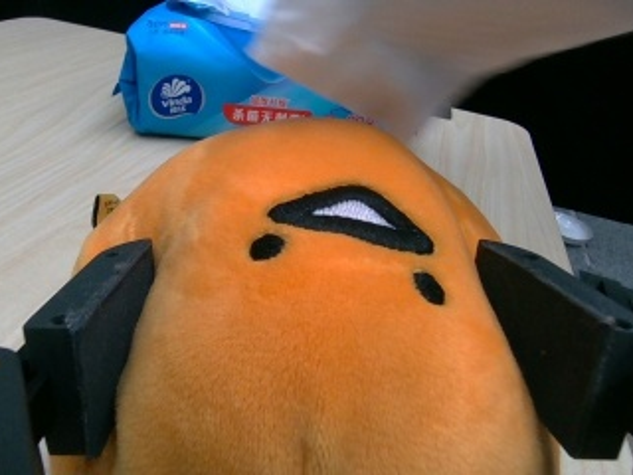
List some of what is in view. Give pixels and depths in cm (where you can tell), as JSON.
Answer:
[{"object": "wipe", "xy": [410, 48]}, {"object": "toy", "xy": [321, 327], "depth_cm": 6.9}]

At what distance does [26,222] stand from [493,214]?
274 millimetres

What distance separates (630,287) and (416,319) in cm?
160.0

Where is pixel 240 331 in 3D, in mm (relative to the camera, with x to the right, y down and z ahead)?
(-12, 15, 68)

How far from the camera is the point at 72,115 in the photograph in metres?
0.305

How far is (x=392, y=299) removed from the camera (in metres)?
0.074

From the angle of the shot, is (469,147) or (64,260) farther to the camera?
(469,147)

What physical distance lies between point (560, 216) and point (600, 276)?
241 millimetres

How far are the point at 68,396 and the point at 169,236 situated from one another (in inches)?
1.48

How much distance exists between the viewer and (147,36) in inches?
10.46

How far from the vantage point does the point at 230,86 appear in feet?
0.918

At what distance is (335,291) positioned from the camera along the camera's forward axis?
7.3 centimetres

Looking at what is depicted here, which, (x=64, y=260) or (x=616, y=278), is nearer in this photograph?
(x=64, y=260)

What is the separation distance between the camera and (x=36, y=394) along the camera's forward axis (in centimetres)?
5.7

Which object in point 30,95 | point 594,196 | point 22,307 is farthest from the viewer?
point 594,196

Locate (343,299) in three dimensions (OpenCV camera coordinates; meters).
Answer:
(0.004, 0.010, 0.073)

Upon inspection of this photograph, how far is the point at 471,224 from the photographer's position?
0.113 metres

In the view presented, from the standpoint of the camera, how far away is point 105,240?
0.325 ft
